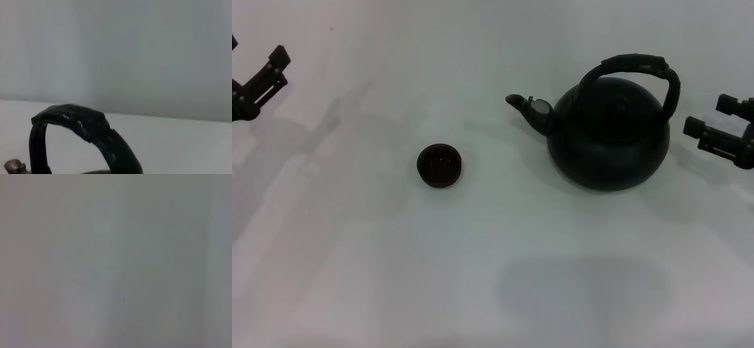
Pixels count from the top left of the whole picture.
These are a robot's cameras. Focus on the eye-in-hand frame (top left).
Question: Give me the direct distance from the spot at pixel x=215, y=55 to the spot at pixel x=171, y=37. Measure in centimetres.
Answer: Approximately 7 centimetres

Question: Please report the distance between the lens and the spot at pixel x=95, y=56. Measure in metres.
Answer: Approximately 0.63 metres

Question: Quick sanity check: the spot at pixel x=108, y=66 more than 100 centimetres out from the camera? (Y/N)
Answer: N

